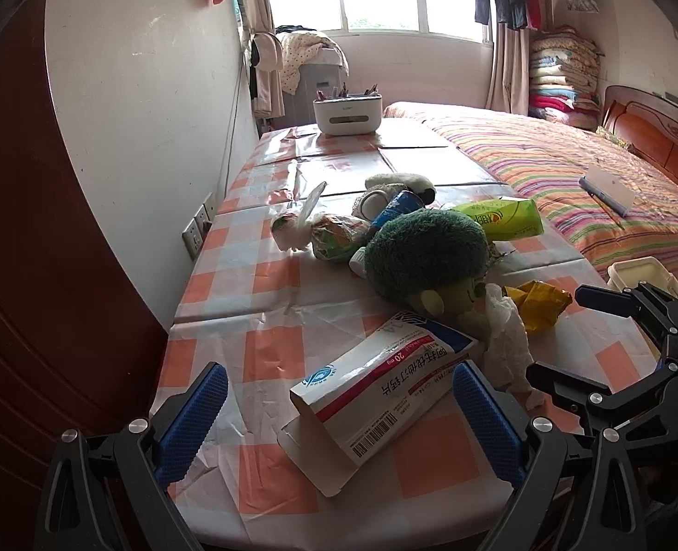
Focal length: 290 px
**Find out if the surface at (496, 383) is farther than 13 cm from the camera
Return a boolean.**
true

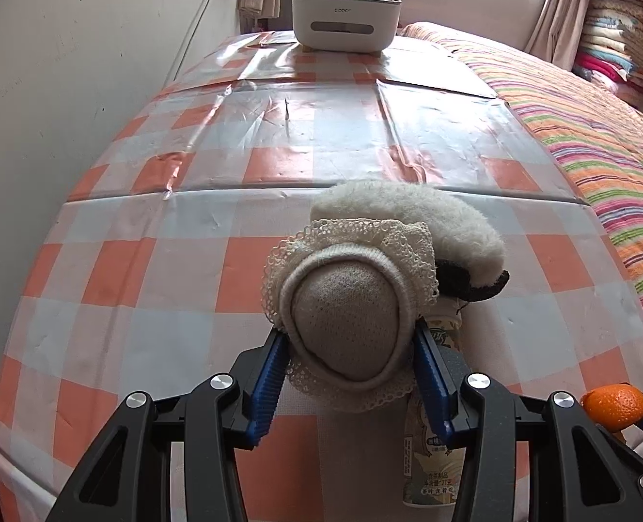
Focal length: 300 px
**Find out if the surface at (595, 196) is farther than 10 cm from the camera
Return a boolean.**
true

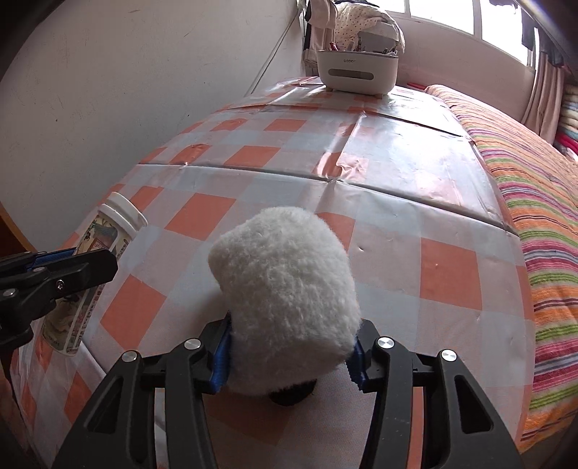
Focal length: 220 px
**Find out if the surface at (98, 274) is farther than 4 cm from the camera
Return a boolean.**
true

